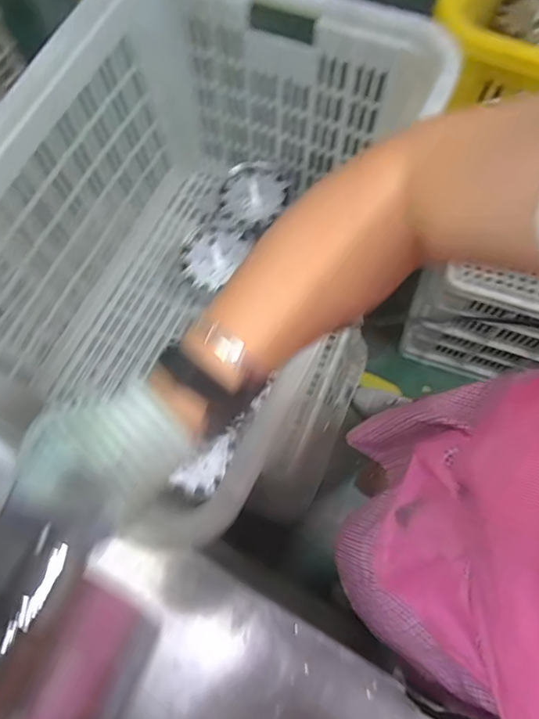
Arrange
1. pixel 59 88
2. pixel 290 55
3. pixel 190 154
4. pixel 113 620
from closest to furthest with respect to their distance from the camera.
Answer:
pixel 113 620
pixel 59 88
pixel 290 55
pixel 190 154

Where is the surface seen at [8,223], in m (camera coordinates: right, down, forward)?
(-0.444, -0.228, 0.804)

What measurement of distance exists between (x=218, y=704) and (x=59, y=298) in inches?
31.24

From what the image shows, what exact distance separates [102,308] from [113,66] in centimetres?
47.7

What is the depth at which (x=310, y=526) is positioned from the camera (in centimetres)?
138.8

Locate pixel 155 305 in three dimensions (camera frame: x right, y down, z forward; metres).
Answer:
(-0.259, -0.117, 1.072)

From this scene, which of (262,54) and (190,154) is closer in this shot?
(262,54)

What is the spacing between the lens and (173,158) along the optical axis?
3.815ft

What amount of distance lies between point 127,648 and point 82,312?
2.427 ft

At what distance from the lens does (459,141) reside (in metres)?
0.263

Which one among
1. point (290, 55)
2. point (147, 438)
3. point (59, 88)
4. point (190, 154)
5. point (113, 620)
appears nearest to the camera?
point (147, 438)

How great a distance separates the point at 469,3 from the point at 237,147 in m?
0.720

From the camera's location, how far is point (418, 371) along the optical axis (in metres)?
1.523

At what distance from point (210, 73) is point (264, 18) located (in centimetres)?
17.9

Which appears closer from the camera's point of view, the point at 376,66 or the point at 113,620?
the point at 113,620

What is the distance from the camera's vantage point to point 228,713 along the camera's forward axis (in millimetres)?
554

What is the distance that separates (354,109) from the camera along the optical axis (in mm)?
936

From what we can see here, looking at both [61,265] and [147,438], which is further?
[61,265]

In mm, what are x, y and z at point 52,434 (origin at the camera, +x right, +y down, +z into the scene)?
(-119, 41, 252)

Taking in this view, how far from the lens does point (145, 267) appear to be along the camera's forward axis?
1136 millimetres

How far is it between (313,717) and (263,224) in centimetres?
89.0

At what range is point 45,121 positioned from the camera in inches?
32.01

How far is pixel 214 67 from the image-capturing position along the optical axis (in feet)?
3.259
